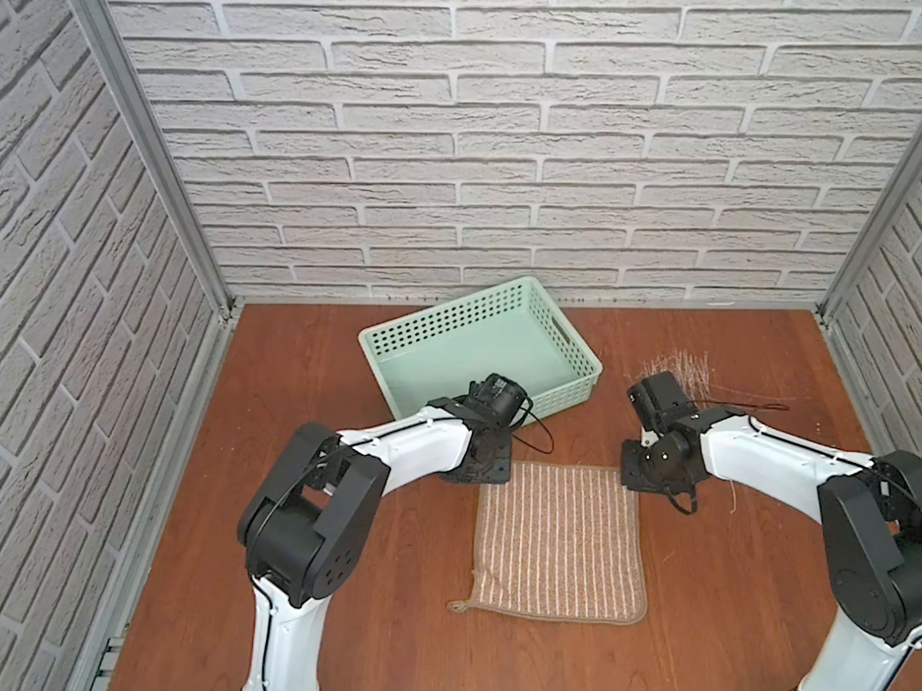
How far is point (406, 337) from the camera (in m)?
1.127
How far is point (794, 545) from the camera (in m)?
0.931
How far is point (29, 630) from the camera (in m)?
0.758
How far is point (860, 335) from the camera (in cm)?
117.9
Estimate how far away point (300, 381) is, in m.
1.120
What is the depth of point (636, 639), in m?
0.844
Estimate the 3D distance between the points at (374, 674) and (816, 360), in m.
0.903
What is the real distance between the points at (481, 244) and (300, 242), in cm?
33.0
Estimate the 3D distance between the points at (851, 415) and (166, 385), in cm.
116.4
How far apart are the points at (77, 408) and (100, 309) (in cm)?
14.3
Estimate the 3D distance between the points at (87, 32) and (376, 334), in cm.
57.1
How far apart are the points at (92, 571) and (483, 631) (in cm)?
54.6
